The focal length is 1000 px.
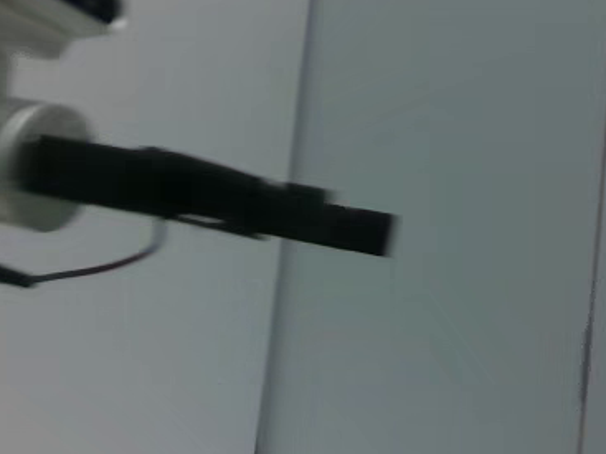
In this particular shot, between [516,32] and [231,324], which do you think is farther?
[231,324]

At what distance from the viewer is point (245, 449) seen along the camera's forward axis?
974 millimetres

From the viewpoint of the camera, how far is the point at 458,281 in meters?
0.793

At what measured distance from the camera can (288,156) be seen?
3.289 feet

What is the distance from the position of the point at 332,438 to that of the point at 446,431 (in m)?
0.145

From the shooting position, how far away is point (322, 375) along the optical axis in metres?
0.917

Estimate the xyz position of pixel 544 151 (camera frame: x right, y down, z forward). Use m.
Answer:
(0.179, -0.056, 0.738)

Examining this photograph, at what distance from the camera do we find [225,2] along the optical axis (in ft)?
3.146

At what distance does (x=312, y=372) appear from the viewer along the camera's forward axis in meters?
0.929

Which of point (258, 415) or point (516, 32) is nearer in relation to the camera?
point (516, 32)

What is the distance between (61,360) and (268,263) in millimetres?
225

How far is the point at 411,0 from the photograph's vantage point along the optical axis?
2.920 ft

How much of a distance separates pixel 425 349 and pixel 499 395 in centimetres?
9.0

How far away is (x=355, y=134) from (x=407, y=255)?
0.467 ft

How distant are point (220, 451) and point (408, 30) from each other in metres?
0.432

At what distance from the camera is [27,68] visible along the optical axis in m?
0.846

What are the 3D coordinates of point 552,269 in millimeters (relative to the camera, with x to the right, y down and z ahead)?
(180, 31, 715)

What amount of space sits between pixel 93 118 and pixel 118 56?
0.196 ft

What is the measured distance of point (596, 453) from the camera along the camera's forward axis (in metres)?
0.663

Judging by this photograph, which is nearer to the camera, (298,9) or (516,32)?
(516,32)

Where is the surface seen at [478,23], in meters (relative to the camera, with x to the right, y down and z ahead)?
(0.143, -0.166, 0.818)
